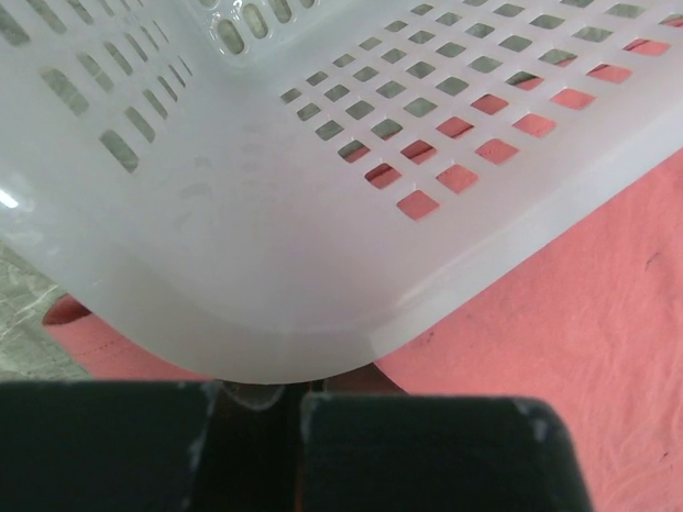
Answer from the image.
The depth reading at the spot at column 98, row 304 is 6 centimetres.
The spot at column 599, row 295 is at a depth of 28 centimetres.
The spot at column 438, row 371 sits 26 centimetres from the camera.
